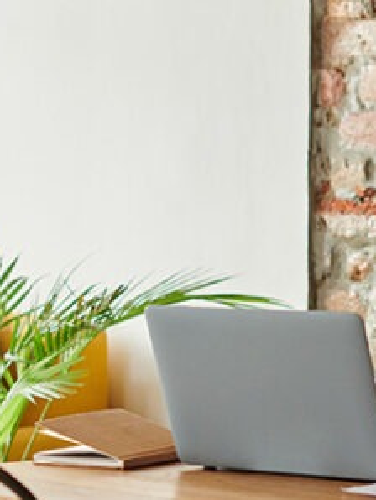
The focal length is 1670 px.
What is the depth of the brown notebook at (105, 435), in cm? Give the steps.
Opposite edges: (41, 433), (174, 441)
Physical size ~ 19.2 cm
Apparent size = sqrt((174 - 41)**2 + (441 - 433)**2) = 133 px
Depth = focal length * physical size / apparent size = 1670 * 19.2 / 133 = 241.1 cm
